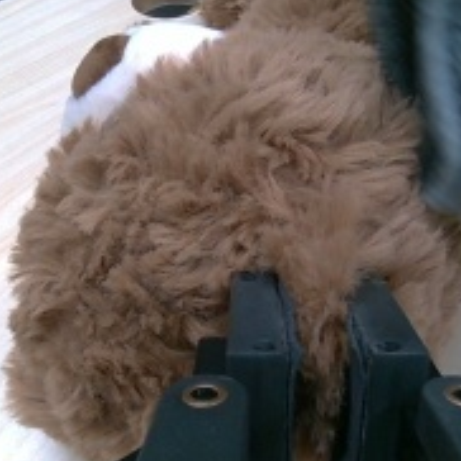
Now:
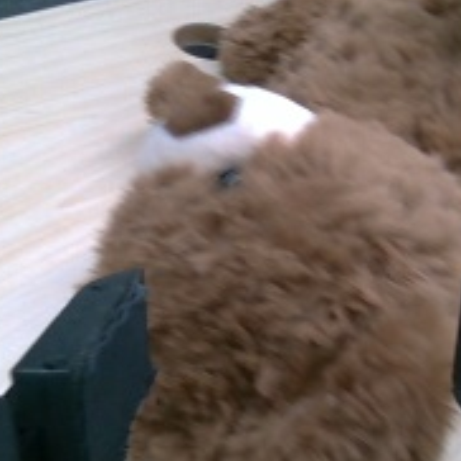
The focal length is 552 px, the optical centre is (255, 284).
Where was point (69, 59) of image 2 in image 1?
[24, 49]
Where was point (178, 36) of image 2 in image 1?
[137, 0]
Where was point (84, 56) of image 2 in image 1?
[40, 43]
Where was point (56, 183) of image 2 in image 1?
[20, 184]
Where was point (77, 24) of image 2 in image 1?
[29, 10]
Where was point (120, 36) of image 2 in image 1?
[75, 13]
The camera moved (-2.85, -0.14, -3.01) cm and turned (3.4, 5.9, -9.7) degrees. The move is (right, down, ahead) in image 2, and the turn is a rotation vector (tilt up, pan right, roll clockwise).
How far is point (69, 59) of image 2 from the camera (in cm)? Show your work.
Match in image 1: (24, 49)
Lens distortion: small
With the camera's turn undone = (24, 49) rotated by (-3.4, -5.9, 9.7) degrees = (3, 36)
Shift in x = 3 - 69 = -66 px
Pixels from centre = 3 - 255 = -252 px
Depth = (focal length · move right - pixels from centre · move ahead) / shift = (552 · (-2.85) - (-252) · (-3.01)) / (-66) = (-1573.2 - 758.52) / (-66) = -2331.72 / (-66) = 35.3 cm
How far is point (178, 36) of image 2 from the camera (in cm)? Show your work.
Match in image 1: (137, 0)
Lens distortion: small
With the camera's turn undone = (137, 0) rotated by (-3.4, -5.9, 9.7) degrees = (128, 14)
Shift in x = 128 - 178 = -50 px
Pixels from centre = 128 - 255 = -127 px
Depth = (focal length · move right - pixels from centre · move ahead) / shift = (552 · (-2.85) - (-127) · (-3.01)) / (-50) = (-1573.2 - 382.27) / (-50) = -1955.47 / (-50) = 39.1 cm
